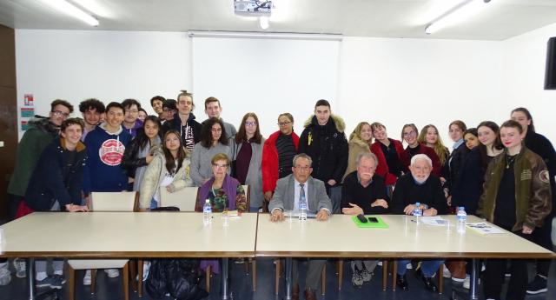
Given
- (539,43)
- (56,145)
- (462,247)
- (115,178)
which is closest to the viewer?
(462,247)

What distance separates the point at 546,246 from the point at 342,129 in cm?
215

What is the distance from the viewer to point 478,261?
8.99ft

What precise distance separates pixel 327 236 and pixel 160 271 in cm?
152

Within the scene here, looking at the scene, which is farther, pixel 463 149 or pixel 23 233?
pixel 463 149

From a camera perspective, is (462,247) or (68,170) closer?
(462,247)

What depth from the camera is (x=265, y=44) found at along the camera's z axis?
6.26 metres

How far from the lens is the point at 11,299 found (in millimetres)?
3080

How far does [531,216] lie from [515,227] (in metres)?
0.14

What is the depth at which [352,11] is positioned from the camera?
4.92 m

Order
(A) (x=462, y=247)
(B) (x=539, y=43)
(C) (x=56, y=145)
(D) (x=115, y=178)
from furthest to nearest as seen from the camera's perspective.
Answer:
(B) (x=539, y=43) → (D) (x=115, y=178) → (C) (x=56, y=145) → (A) (x=462, y=247)

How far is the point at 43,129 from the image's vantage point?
357cm

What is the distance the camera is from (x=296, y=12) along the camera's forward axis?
16.4 feet

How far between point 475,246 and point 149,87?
223 inches

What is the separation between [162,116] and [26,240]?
2.44 metres

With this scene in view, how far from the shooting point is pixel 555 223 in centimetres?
457

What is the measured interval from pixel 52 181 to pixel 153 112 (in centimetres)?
362

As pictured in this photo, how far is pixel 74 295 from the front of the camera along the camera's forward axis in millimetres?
2838

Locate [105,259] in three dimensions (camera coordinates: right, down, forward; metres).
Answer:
(-1.39, 0.88, 2.83)

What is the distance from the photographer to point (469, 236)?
8.29 ft

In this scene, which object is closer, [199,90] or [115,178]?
[115,178]

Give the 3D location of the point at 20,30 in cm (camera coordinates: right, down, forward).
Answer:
(-444, -207, 608)

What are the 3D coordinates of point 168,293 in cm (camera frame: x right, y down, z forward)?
(-98, 128, 315)
